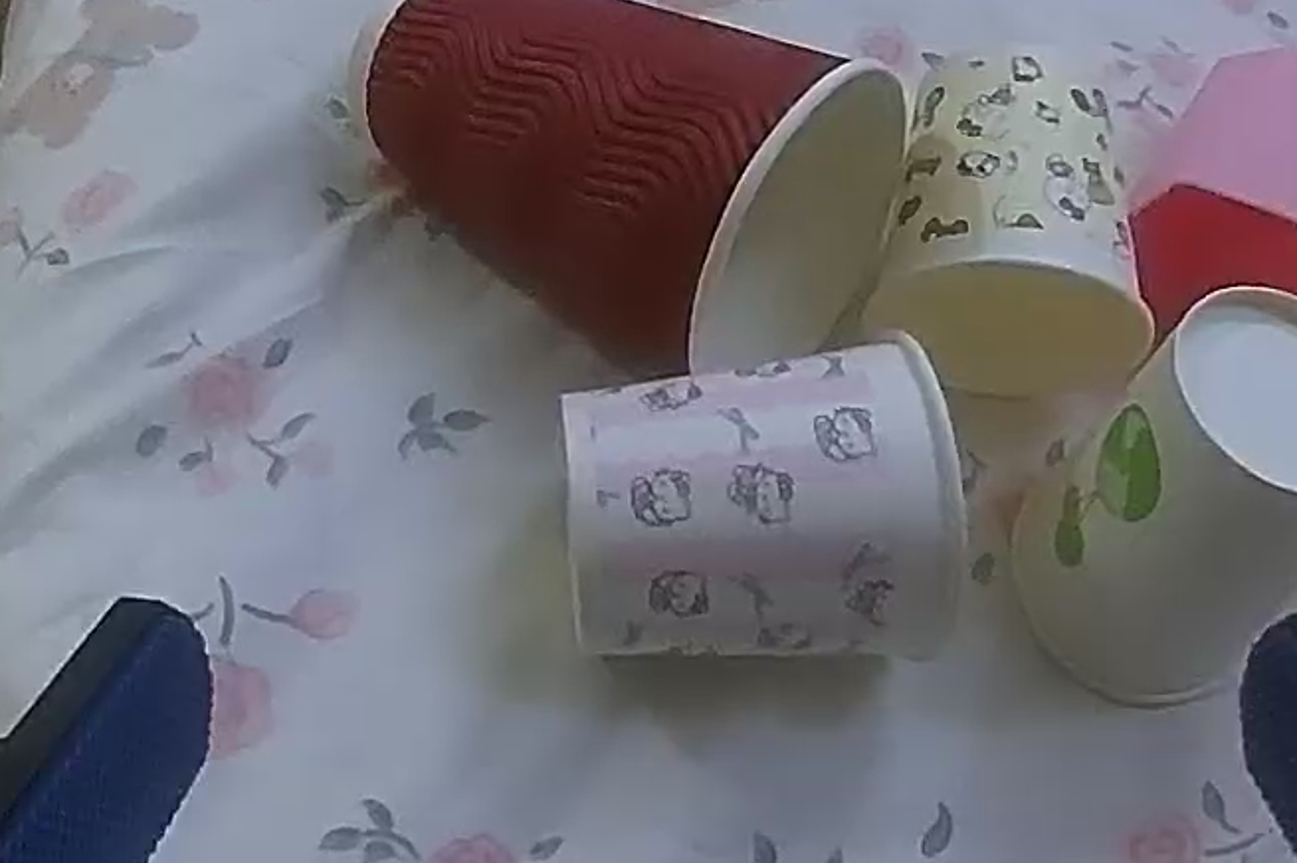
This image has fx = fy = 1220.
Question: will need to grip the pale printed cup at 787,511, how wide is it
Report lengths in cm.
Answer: 7 cm

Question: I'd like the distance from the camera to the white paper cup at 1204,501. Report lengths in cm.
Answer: 22 cm

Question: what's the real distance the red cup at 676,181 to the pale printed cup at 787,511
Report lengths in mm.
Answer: 74 mm

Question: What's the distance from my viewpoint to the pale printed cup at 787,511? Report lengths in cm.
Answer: 22 cm

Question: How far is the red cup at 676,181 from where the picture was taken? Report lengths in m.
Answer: 0.25 m

